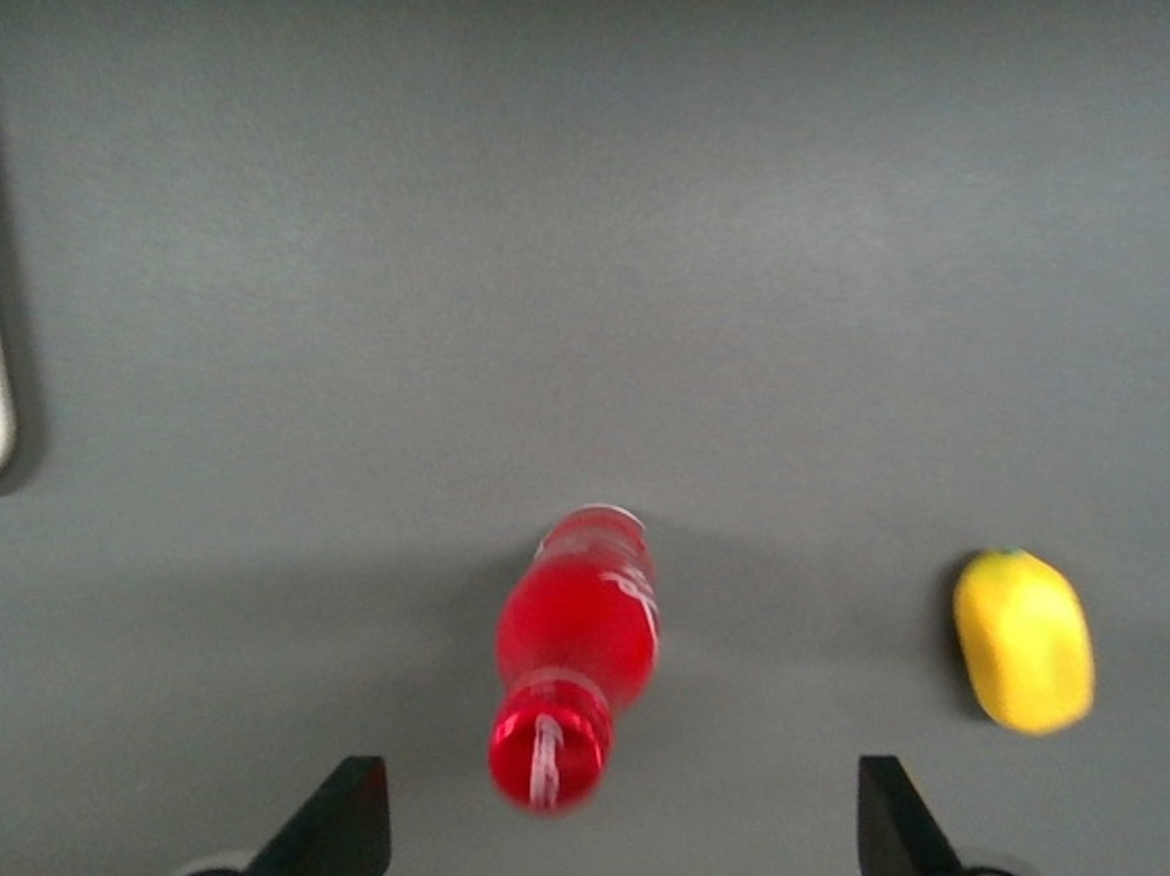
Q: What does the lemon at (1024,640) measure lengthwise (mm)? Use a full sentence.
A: At its longest, the lemon at (1024,640) measures roughly 78 millimetres.
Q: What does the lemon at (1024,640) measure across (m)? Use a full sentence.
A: Measured across, the lemon at (1024,640) comes to 0.052 metres.
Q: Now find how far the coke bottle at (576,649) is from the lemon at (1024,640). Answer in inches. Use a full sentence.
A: The straight-line distance between the lemon at (1024,640) and the coke bottle at (576,649) is 8.2 inches.
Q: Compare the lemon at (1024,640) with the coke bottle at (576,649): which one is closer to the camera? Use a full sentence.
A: In this photo, of the lemon at (1024,640) and the coke bottle at (576,649), the one closer to the camera is the coke bottle.
